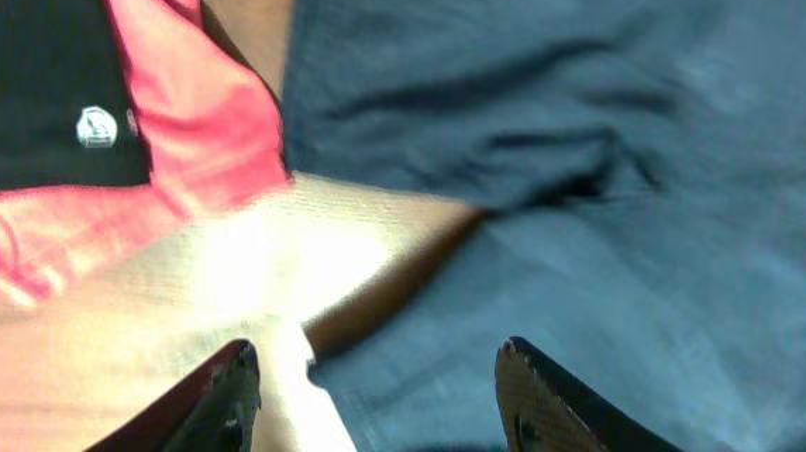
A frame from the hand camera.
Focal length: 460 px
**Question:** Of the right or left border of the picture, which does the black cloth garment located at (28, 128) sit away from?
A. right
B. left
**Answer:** A. right

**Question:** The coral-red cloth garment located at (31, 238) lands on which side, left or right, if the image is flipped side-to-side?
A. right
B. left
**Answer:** A. right

